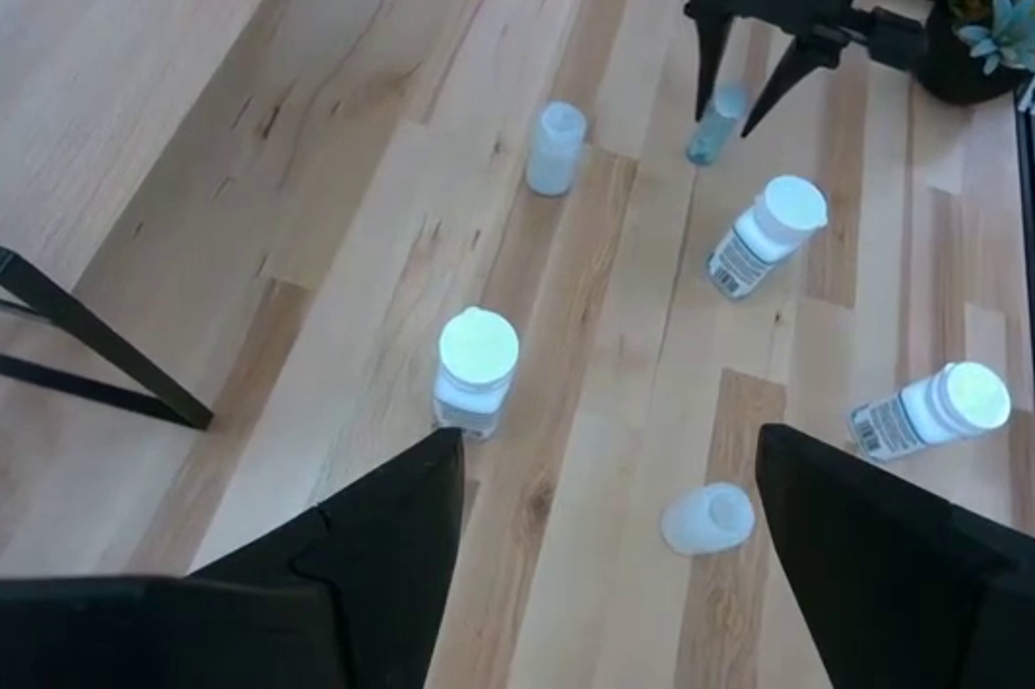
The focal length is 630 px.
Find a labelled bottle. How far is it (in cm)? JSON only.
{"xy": [480, 336], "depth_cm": 30.6}
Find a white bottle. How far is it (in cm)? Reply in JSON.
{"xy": [787, 214], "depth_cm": 36.8}
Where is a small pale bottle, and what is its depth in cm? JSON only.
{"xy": [727, 107], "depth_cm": 43.2}
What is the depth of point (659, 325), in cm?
42.1
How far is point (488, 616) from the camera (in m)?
0.339
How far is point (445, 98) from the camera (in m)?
0.466
